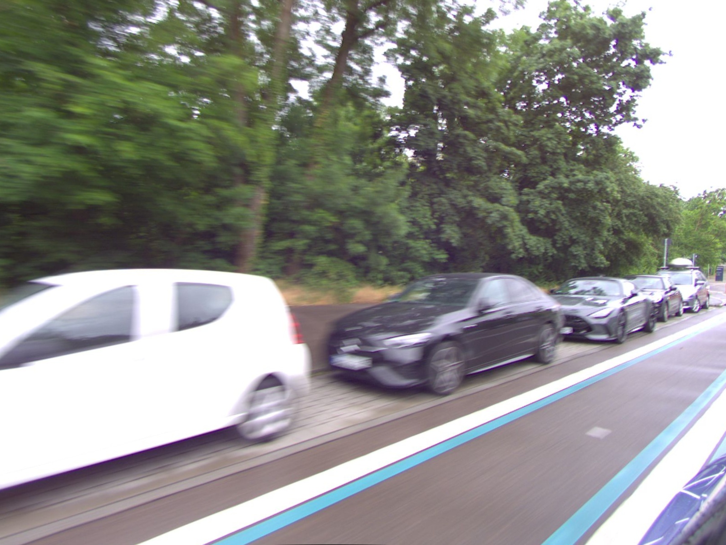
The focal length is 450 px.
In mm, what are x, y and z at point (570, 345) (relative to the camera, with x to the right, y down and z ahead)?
(4097, 1399, 9284)

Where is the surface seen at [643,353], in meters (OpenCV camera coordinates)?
(5.09, 1.41, 8.60)

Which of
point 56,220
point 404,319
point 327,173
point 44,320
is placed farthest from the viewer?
point 327,173

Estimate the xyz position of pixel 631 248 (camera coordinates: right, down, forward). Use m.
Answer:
(16.18, -1.40, 28.45)

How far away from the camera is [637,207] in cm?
2453

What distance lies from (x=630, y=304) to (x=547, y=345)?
4278 mm

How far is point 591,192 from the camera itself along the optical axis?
21752mm

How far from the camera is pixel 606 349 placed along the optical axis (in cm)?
902

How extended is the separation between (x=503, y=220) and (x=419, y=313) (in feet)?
42.5

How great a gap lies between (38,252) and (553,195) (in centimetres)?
2126

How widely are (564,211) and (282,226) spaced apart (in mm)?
14017

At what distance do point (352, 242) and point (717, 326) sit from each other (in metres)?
10.2

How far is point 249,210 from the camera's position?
1261 cm

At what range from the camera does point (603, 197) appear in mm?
24802

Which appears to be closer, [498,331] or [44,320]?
[44,320]

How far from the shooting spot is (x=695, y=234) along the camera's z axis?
5021 centimetres

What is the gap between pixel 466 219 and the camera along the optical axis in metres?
19.4

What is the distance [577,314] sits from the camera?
9.75 meters

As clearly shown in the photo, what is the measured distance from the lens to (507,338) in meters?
6.55

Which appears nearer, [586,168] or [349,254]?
[349,254]

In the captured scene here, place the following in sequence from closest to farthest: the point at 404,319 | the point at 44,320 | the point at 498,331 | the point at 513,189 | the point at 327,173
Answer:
the point at 44,320 → the point at 404,319 → the point at 498,331 → the point at 327,173 → the point at 513,189

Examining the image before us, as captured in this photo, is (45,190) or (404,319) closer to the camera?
(404,319)

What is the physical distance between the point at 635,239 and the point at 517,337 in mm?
25662
